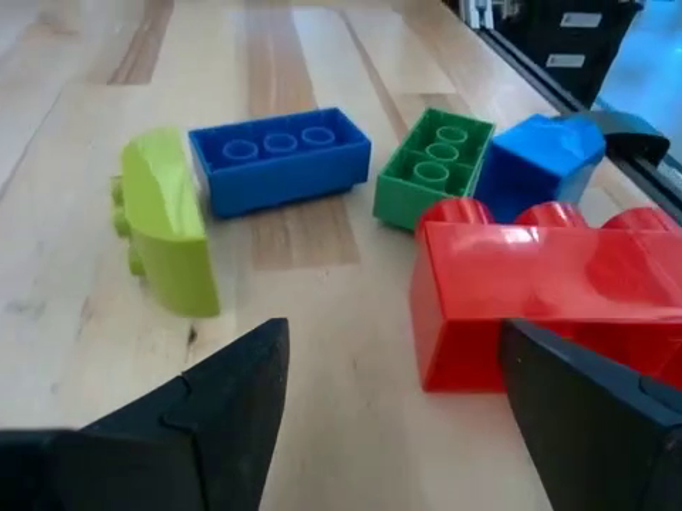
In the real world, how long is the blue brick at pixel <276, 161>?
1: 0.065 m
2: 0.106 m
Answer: 1
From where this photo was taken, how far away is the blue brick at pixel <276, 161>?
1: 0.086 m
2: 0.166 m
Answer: 2
